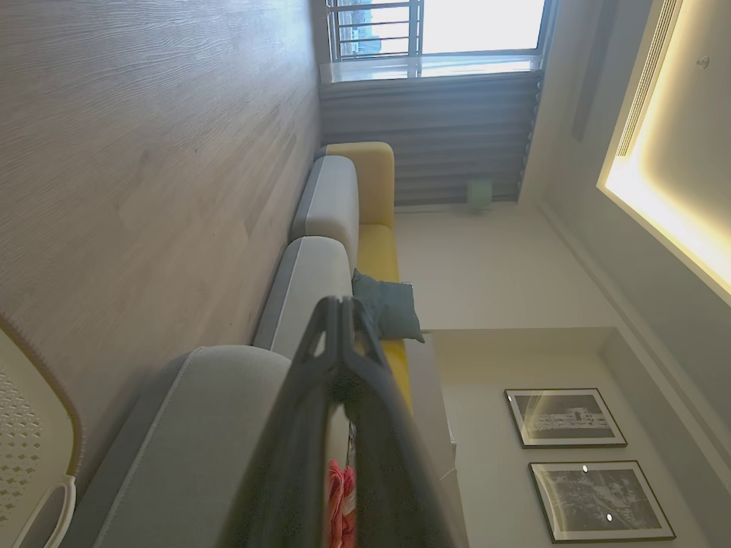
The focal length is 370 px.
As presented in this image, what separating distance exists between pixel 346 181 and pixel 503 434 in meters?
1.807

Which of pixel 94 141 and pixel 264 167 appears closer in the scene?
pixel 94 141

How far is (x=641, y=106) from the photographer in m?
2.746

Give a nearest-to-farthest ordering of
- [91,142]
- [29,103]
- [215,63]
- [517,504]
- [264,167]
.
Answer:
[29,103] < [91,142] < [215,63] < [264,167] < [517,504]

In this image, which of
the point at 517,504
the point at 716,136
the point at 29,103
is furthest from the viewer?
the point at 716,136

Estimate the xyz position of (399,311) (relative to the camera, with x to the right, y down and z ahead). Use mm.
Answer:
(183, 211, 2098)

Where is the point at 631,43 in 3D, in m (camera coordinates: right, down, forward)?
(1.910, -1.656, 2.624)

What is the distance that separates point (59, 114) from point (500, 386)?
8.398 ft

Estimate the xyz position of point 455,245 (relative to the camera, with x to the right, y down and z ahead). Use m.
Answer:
(0.784, -0.252, 3.308)

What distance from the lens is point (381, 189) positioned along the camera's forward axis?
290.8 centimetres

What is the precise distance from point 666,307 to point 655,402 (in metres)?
0.600

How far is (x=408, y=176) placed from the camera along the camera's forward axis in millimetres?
3694

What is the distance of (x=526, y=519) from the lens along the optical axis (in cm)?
186.3

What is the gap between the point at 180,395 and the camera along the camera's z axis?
0.646m

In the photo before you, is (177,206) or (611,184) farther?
(611,184)

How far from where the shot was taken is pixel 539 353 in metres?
2.645

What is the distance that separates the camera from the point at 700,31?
7.748 ft

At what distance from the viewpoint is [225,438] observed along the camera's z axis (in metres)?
0.588

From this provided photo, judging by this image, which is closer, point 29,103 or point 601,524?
point 29,103

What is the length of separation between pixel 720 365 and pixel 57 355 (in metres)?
2.771

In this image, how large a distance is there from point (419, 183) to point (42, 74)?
344.5 cm

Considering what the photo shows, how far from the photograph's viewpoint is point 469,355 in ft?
8.751

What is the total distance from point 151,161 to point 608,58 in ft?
11.343
